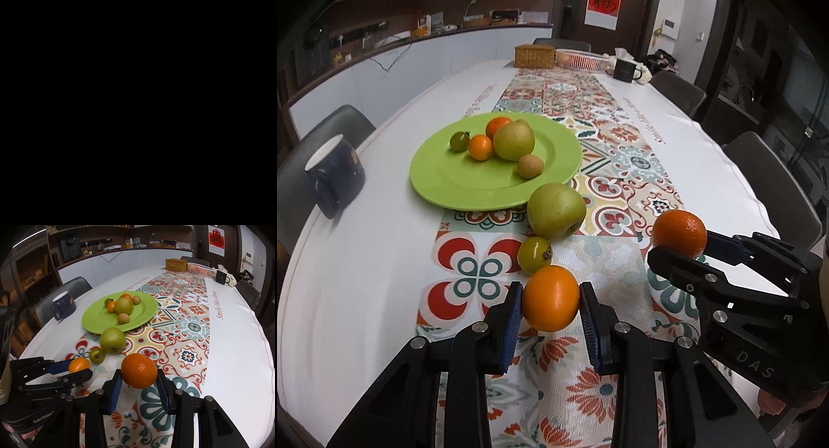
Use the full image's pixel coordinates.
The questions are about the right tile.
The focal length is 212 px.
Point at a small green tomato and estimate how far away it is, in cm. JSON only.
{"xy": [534, 255], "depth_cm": 15.3}
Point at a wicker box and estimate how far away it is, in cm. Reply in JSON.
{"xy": [534, 55], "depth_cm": 60.1}
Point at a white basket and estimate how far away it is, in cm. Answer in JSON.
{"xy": [580, 59], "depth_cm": 63.0}
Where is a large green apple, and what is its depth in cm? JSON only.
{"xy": [514, 141], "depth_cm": 21.3}
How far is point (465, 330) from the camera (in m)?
0.074
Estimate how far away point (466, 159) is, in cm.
24.3
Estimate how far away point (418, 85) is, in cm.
94.4
